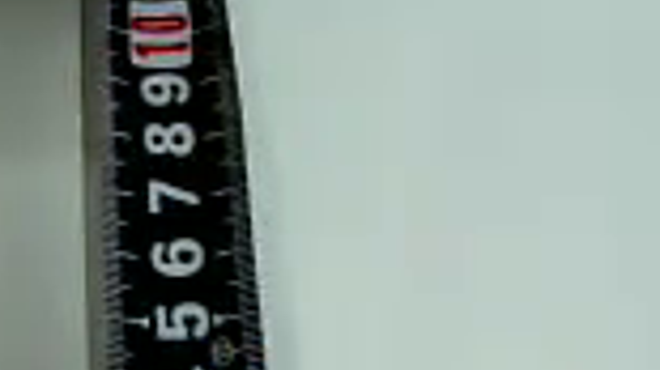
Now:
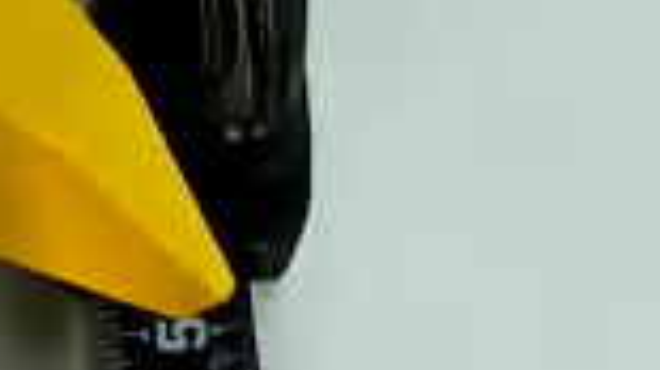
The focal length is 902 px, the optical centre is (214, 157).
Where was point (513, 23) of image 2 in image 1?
out of view
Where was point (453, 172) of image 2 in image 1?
out of view
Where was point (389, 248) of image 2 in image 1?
out of view
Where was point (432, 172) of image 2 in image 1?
out of view
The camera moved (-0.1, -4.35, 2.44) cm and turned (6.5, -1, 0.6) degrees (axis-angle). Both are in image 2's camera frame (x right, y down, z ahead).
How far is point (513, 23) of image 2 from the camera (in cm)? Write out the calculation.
Same point in image 1: out of view, so can't triangulate
Depth ≈ 17.1 cm
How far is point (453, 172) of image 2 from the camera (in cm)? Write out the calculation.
Same point in image 1: out of view, so can't triangulate
Depth ≈ 15.7 cm
